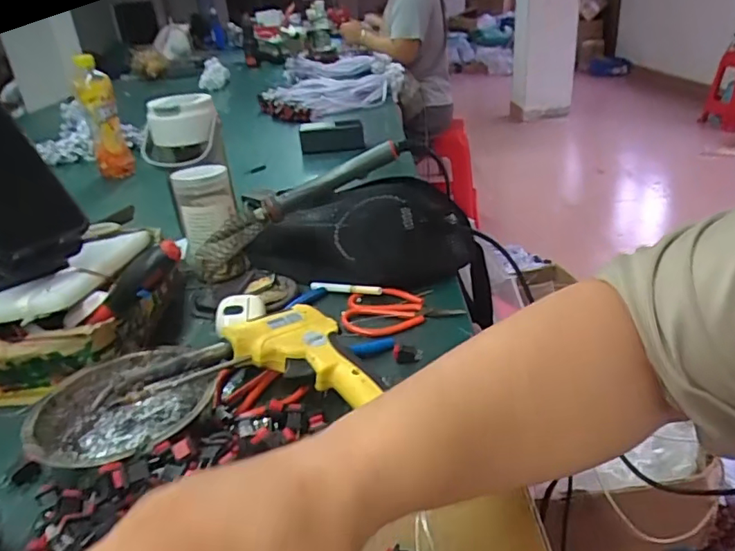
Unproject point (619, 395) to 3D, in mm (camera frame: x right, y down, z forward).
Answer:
(139, 67, 297)

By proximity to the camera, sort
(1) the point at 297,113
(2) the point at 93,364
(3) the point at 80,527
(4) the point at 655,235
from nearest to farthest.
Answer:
(3) the point at 80,527 → (2) the point at 93,364 → (1) the point at 297,113 → (4) the point at 655,235

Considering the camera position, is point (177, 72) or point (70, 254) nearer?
point (70, 254)

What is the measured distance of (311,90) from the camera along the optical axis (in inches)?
59.50

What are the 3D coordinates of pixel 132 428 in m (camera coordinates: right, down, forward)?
(-0.162, 0.106, 0.382)

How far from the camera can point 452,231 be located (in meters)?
0.602

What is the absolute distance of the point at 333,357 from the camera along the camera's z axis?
0.422 metres

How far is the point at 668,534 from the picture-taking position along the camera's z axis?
0.680m

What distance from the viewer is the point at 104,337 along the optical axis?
0.439m

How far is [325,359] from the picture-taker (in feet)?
1.372

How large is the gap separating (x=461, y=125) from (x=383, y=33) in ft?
1.473

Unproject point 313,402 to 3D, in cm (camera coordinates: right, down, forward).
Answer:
(-4.2, 10.0, 42.7)

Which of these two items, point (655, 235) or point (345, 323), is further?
point (655, 235)

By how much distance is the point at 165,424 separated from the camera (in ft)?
1.313

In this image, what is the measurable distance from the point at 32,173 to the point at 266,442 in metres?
0.313

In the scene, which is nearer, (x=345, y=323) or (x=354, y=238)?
(x=345, y=323)

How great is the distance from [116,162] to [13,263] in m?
0.651

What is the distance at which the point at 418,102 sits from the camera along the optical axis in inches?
78.24

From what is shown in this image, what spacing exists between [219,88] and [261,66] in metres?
0.591

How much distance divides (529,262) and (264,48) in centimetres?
138.3

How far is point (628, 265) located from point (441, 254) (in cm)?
28.7

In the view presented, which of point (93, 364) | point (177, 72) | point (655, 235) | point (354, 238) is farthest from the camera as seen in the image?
point (655, 235)

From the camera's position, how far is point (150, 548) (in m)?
0.178
